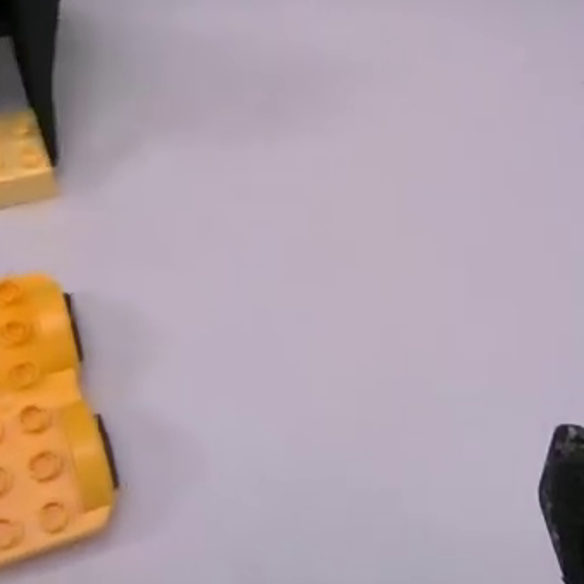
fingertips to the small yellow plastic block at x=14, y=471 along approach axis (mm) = 88
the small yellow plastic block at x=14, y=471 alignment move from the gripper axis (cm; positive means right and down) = (-6.4, 9.3)
